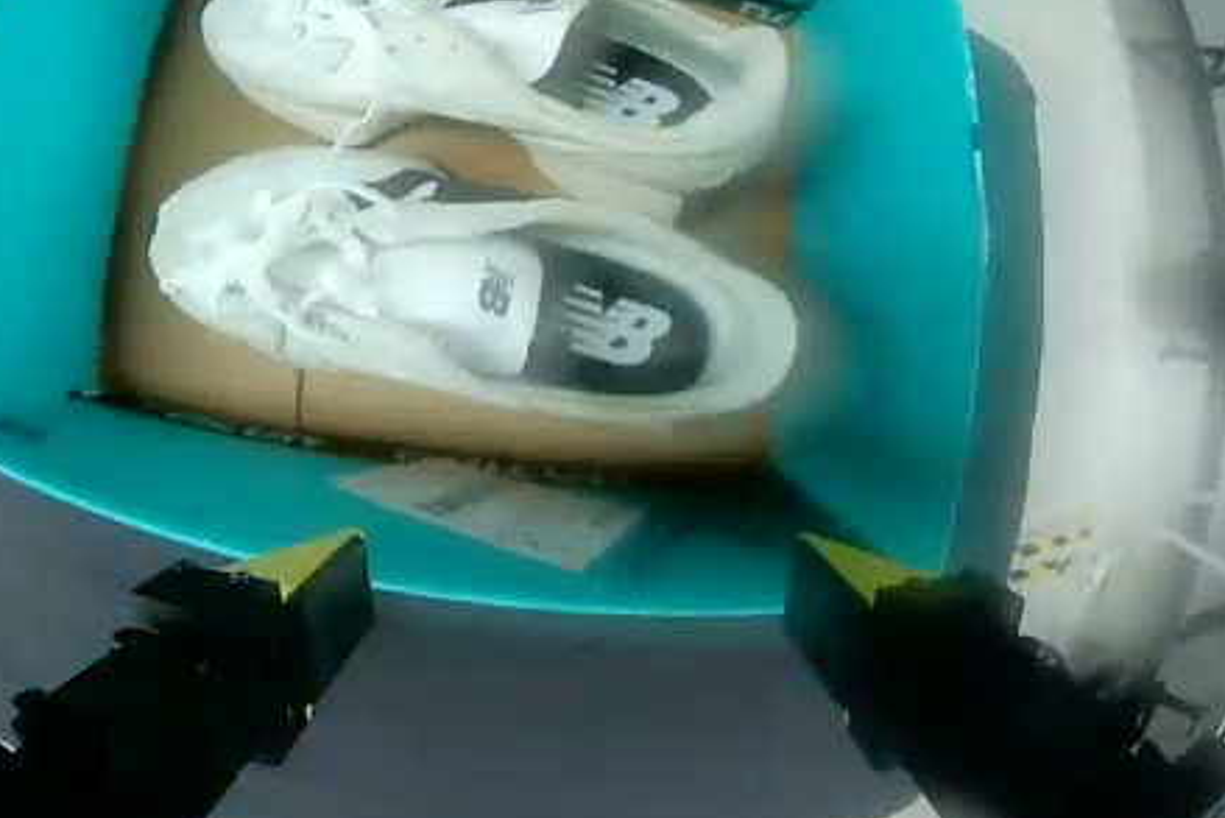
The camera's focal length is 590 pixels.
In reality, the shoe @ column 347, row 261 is 7.0 cm wide.
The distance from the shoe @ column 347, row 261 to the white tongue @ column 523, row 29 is 10.4 cm.
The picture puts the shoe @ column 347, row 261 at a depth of 19.2 cm.
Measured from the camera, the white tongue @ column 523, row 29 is 19.4 cm away.
